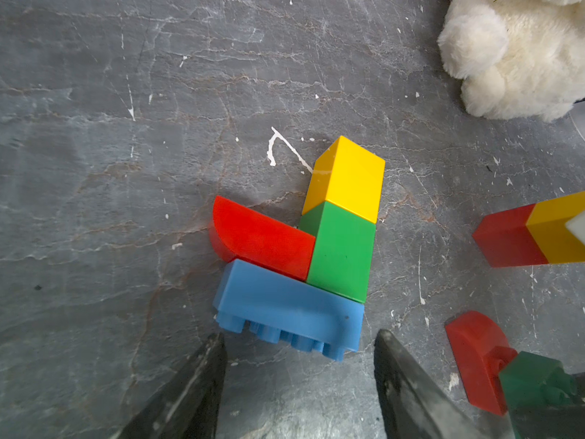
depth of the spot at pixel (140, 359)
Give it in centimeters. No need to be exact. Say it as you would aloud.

eleven centimetres

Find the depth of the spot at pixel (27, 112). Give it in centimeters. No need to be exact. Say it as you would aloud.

eleven centimetres

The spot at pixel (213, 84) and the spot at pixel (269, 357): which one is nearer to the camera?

the spot at pixel (269, 357)

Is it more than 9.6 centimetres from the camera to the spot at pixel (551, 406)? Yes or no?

yes

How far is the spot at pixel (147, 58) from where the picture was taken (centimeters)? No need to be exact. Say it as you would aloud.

fourteen centimetres

